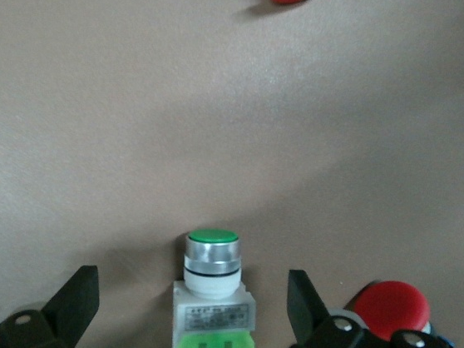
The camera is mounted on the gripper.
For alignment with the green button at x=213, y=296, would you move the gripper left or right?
right
